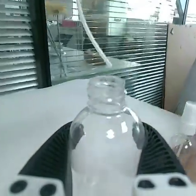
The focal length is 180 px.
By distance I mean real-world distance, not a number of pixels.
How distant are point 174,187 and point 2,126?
0.474m

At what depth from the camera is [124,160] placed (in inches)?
4.15

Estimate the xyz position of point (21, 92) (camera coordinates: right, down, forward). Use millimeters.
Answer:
(-274, -20, 682)

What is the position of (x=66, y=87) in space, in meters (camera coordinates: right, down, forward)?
(-0.128, -0.044, 0.759)

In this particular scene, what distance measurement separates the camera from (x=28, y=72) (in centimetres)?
69.6

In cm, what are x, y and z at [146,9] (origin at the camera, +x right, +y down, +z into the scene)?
(28.8, -53.0, 109.4)

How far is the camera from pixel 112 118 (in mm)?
105

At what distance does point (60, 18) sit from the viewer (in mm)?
770

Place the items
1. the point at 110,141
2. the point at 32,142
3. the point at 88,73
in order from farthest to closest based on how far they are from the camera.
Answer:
the point at 88,73, the point at 32,142, the point at 110,141

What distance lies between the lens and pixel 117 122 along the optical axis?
0.345 ft

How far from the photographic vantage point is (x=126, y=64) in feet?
3.798

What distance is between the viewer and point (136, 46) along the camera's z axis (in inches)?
45.63

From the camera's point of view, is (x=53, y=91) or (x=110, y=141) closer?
(x=110, y=141)

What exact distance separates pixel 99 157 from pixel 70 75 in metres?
0.810

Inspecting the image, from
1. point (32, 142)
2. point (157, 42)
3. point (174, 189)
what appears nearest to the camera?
point (174, 189)

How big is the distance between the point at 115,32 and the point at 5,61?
0.613m

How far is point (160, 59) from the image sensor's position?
4.395ft

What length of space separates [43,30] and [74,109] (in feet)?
1.090

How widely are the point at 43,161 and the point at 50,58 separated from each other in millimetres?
765

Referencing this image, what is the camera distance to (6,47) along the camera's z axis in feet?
2.094

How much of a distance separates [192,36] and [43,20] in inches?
41.92

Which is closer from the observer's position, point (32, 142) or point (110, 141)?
point (110, 141)

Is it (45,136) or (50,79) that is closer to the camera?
(45,136)
